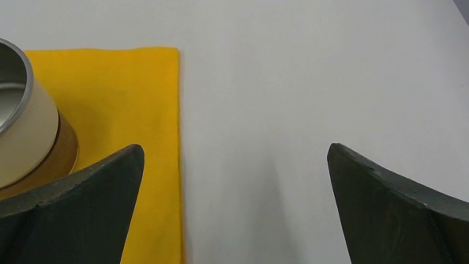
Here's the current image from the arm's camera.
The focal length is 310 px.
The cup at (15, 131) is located 4 in from the end effector's fingertips.
